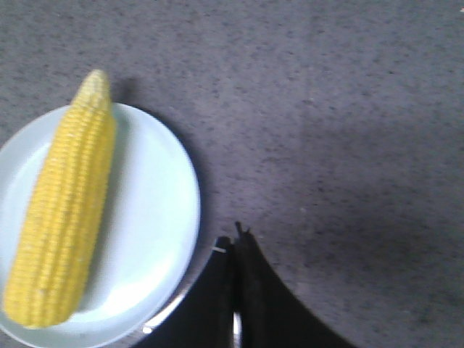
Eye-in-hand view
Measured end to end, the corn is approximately 0.182 m.
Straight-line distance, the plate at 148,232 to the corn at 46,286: 0.075 m.
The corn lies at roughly 0.232 m from the camera.
